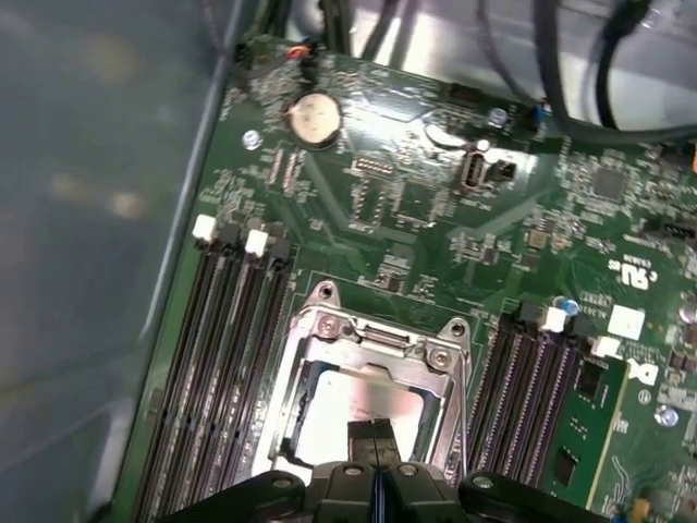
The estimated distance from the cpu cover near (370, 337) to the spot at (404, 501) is 3.3 in.
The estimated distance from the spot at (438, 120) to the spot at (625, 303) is 4.2 in.
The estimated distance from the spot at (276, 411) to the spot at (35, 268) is 4.1 in.
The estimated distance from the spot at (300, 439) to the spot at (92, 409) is 3.0 in.
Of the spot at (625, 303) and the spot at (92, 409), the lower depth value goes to the spot at (92, 409).
